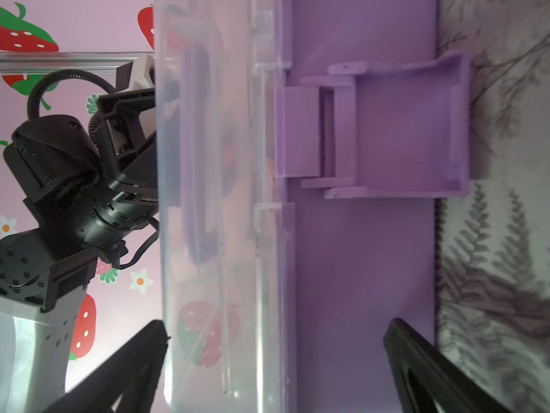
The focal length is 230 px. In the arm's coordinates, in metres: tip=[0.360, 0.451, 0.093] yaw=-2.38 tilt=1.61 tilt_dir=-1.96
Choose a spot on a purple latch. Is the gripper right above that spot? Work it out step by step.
Purple latch: pixel (400, 136)
Where the gripper would land: (451, 340)
Offset right in the image ≈ 0.060 m, after correcting for the viewing angle (in raw pixels, the point is left of the landing spot)
Offset up in the image ≈ -0.049 m, after correcting for the viewing angle (in raw pixels, the point is above the landing spot)
Image right, in the arm's axes = (cos(yaw), sin(yaw)) = (cos(-2.38), sin(-2.38)) = (-0.724, -0.690)
Image up, in the arm's axes = (-sin(yaw), cos(yaw)) = (0.690, -0.724)
Move = offset right × image right + offset up × image up = 0.060 × (-0.724, -0.690) + (-0.049) × (0.690, -0.724) = (-0.077, -0.006) m
New position = tip + move = (0.360, 0.451) + (-0.077, -0.006) = (0.283, 0.445) m
Length of the move = √((-0.077)² + (-0.006)²) = 0.077 m
Lined up (within 0.02 m)? 0.077 ≥ 0.02, so no
